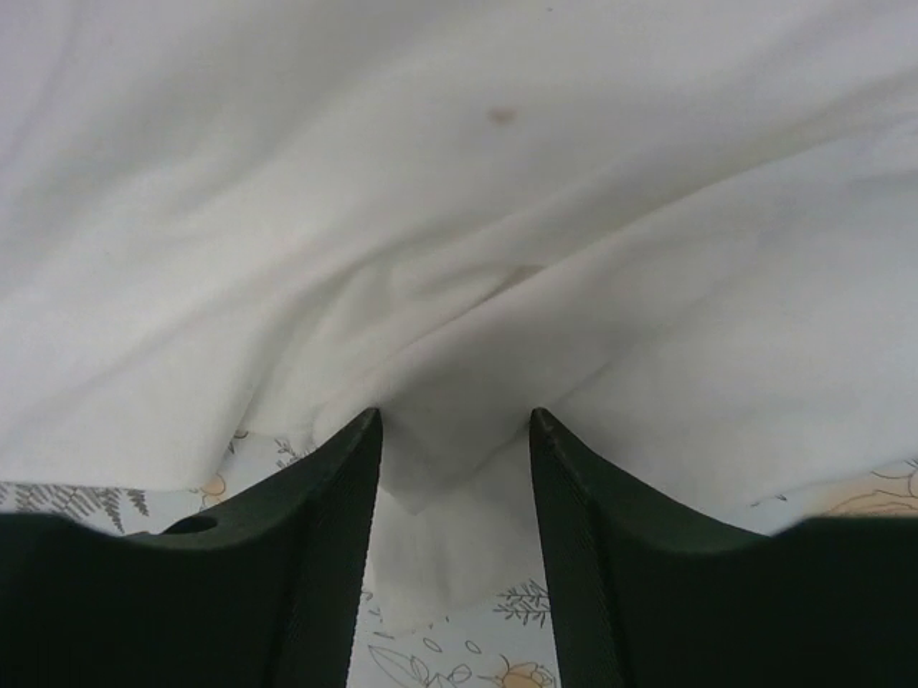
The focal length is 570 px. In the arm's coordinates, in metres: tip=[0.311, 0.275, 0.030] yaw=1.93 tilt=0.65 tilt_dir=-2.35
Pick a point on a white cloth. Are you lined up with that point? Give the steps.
White cloth: pixel (626, 215)
Where the gripper would land if lowered vertically: (468, 405)
Gap right in the picture ≈ 0.039 m
Gap up in the picture ≈ 0.053 m
Picture right, in the arm's axes = (cos(yaw), sin(yaw)) = (cos(1.93), sin(1.93)) = (-0.352, 0.936)
Picture up, in the arm's axes = (-sin(yaw), cos(yaw)) = (-0.936, -0.352)
Move = gap right · picture right + gap up · picture up = 0.039 · (-0.352, 0.936) + 0.053 · (-0.936, -0.352) = (-0.063, 0.018) m
Target = tip + move = (0.311, 0.275) + (-0.063, 0.018) = (0.248, 0.293) m
Distance to move = √((-0.063)² + 0.018²) = 0.066 m
Lined up (within 0.02 m)? 0.066 ≥ 0.02, so no
